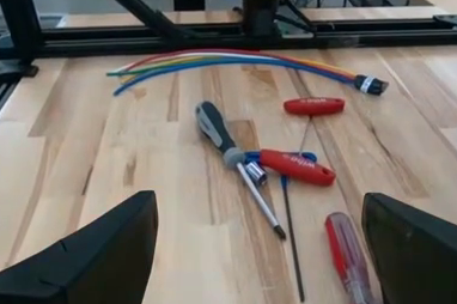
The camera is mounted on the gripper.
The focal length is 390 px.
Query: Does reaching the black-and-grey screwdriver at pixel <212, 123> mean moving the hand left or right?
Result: left
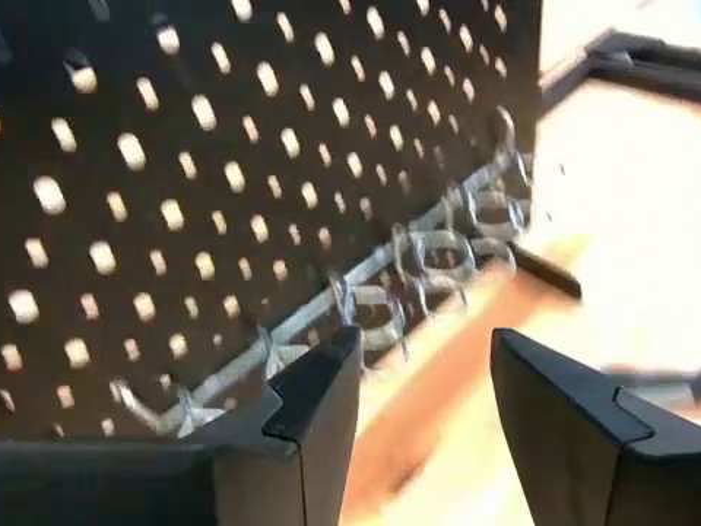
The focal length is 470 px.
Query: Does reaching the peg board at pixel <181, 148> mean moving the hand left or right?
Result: left
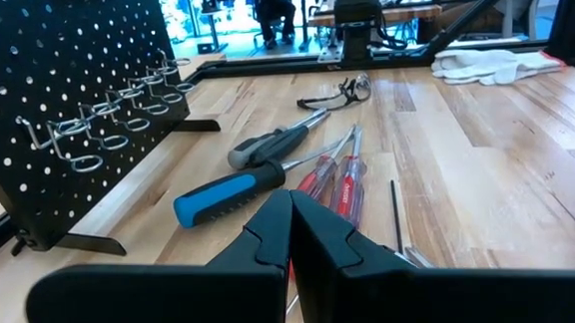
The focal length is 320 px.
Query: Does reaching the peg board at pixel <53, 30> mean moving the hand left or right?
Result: left
